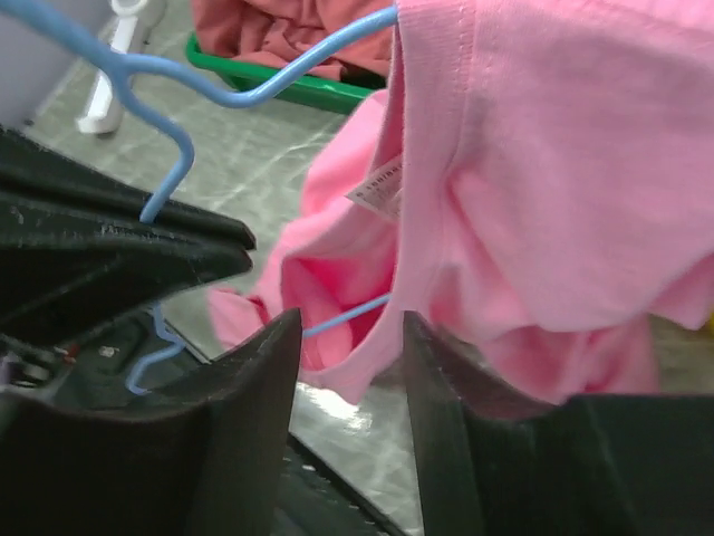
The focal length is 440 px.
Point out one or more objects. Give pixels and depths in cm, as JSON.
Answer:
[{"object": "neck label", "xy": [374, 191], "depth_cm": 16.3}]

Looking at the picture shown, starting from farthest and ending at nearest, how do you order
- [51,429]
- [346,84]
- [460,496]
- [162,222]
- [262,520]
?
[346,84]
[162,222]
[262,520]
[460,496]
[51,429]

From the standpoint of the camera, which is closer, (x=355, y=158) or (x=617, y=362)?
(x=617, y=362)

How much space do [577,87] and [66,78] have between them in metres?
0.676

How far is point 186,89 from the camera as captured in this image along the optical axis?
515 mm

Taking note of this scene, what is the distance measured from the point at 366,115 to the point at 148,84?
13.00 inches

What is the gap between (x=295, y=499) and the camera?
37.1 cm

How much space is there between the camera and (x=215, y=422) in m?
0.065

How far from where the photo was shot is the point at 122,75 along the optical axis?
0.309ft

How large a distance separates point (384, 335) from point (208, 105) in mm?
414

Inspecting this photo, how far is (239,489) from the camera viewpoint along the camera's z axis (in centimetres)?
7.7

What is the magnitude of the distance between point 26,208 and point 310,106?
0.383 meters

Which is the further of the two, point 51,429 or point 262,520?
point 262,520

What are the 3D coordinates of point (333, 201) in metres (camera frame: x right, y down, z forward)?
(-0.028, -0.055, 0.380)

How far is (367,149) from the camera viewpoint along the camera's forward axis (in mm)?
355

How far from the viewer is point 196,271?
0.477 feet

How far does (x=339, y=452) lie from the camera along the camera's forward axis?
375mm

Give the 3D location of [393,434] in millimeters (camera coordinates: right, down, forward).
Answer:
(23, 142, 368)
